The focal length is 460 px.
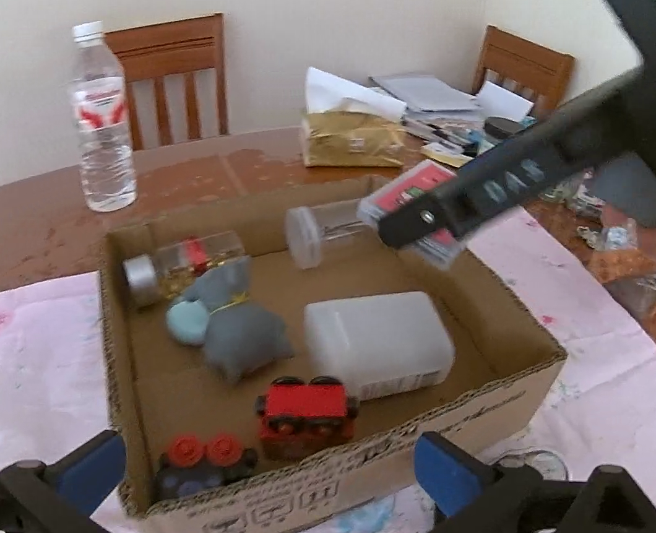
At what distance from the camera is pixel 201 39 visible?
1087 mm

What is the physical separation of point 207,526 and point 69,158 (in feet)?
4.10

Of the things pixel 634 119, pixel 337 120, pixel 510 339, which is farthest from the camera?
pixel 337 120

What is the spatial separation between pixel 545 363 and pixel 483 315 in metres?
0.08

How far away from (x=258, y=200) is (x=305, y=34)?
1078 mm

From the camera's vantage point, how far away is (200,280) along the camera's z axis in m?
0.28

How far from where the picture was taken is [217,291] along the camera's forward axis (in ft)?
0.91

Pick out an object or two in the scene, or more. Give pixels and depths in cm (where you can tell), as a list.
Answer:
- clear tube (322, 233)
- grey soft toy (242, 329): 27.5 cm
- cardboard box (461, 413): 21.3 cm
- white plastic container (378, 345): 26.8 cm
- silver lid (142, 280): 31.6 cm

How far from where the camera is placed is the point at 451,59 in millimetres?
1487

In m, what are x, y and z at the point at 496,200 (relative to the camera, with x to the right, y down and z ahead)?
(0.057, -0.023, 0.148)

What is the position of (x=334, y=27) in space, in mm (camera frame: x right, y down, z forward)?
(39, -729, 1269)

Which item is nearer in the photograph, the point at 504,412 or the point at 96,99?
the point at 504,412

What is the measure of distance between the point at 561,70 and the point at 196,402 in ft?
4.41

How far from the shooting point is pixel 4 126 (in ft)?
3.25

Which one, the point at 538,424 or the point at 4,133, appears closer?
the point at 538,424

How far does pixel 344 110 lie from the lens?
578 millimetres

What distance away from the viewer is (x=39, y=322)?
0.33 meters

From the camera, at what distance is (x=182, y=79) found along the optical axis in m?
1.13
